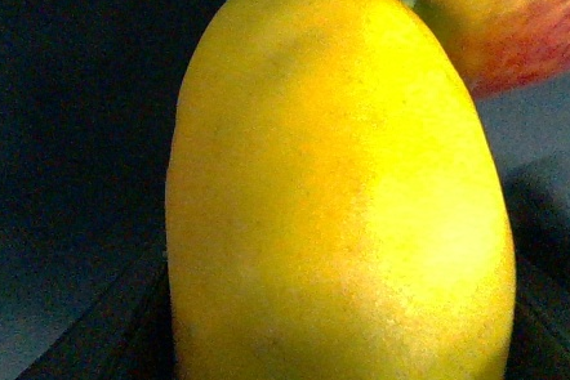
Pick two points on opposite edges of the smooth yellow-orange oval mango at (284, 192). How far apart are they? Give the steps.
True size: about 4.7 cm
Edges: (167, 192), (501, 192)
Size in pixels = 501 - 167 = 334 px
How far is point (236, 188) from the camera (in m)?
0.07
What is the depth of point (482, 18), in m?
0.08
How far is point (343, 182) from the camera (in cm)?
6.2
